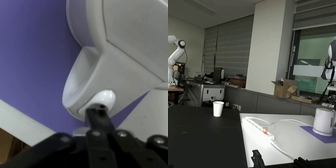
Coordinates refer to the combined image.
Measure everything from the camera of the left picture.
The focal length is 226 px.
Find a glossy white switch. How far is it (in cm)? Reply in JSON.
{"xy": [104, 97], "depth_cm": 17.2}
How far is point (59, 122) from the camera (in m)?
0.366
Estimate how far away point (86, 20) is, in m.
0.150
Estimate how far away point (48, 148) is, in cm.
11.1
